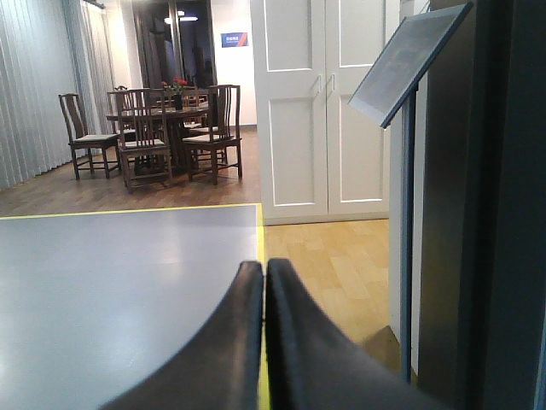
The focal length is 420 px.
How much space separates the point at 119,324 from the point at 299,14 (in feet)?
6.176

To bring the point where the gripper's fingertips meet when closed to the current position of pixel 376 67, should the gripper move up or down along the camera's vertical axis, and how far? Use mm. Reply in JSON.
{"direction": "up", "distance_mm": 272}

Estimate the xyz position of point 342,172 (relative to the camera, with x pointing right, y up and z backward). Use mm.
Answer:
(513, 98, -2657)

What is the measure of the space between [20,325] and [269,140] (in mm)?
1775

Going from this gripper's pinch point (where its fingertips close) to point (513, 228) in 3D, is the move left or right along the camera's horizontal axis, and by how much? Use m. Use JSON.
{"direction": "right", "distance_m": 0.166}

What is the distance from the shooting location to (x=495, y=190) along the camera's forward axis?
1.020 ft

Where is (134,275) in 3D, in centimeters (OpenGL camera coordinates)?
(-44.1, -30.3, -148.2)

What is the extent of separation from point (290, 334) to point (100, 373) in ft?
3.944

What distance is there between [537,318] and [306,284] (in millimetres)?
1785

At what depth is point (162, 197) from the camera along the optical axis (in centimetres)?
352.8

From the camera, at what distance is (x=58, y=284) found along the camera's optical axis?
1.474 meters

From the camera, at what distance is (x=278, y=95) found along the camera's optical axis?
2.528m

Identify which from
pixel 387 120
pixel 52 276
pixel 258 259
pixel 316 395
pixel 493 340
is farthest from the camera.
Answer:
pixel 258 259

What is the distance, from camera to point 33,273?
151.9cm

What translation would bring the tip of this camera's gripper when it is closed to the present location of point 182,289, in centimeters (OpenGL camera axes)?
(-24.6, -28.7, -120.4)

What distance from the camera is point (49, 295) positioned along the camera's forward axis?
4.483ft

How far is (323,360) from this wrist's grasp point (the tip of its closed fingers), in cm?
5.1

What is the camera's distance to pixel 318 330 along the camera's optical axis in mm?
83

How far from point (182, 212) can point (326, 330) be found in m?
2.413

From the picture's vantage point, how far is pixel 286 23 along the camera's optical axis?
241.9cm

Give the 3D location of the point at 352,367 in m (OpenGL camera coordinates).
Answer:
(0.015, -0.029, -0.070)

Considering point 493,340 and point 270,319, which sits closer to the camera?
point 270,319

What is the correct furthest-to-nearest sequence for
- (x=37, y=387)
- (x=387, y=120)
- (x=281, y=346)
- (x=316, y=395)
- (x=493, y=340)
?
(x=37, y=387)
(x=387, y=120)
(x=493, y=340)
(x=281, y=346)
(x=316, y=395)

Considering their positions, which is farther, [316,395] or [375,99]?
[375,99]

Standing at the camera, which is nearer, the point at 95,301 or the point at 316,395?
the point at 316,395

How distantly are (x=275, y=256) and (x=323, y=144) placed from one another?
0.771 meters

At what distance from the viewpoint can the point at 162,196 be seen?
355.6cm
